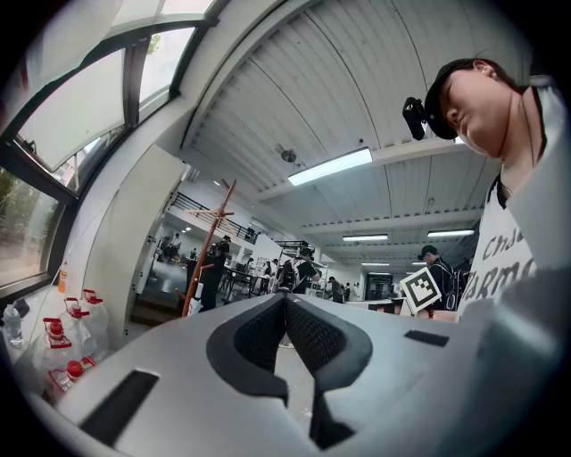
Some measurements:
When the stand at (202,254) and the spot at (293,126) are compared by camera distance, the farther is the spot at (293,126).
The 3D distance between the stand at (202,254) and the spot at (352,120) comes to 2.00 metres.
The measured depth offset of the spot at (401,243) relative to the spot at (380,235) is 0.68 metres.
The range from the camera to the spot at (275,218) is 3.59 metres.
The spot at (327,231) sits 3.78 metres from the camera.
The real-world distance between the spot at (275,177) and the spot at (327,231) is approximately 2.19 metres.
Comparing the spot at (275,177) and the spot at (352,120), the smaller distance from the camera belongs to the spot at (352,120).
